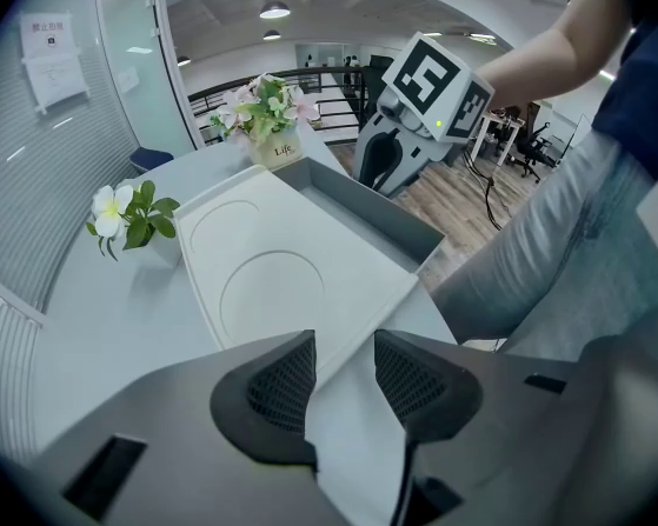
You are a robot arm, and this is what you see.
Q: The point at (434, 205) vs the point at (360, 266): is the first one farther from the camera? Return a boolean.
A: true
Q: Could you estimate how far the point at (279, 201) is from the camera?
A: Around 0.187 metres.
Q: Camera-wise, the point at (490, 158) or the point at (308, 112), which is closer?
A: The nearer one is the point at (308, 112).
Q: closest to cam between the point at (421, 312) and the point at (286, 300)?
A: Should be the point at (286, 300).
Q: How far off is the point at (360, 266) from the point at (490, 158)?
A: My estimate is 3.351 metres.
